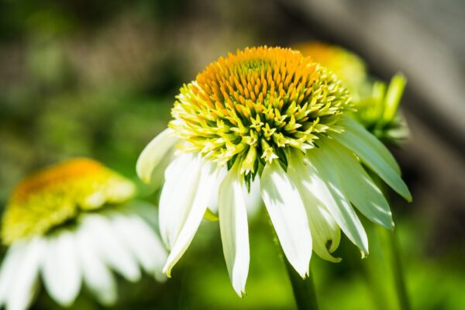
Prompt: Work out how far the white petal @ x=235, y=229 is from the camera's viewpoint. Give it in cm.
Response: Its depth is about 19.3 cm.

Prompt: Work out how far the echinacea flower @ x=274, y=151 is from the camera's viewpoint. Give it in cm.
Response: Its depth is about 20.4 cm.

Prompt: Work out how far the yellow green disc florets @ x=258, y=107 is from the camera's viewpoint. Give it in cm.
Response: Its depth is about 20.6 cm.

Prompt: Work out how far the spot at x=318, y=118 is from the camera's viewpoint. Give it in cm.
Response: Its depth is about 20.3 cm.

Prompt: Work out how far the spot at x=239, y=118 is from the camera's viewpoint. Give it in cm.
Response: Its depth is about 20.9 cm.

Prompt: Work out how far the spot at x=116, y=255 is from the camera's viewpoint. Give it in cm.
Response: Its depth is about 29.4 cm.

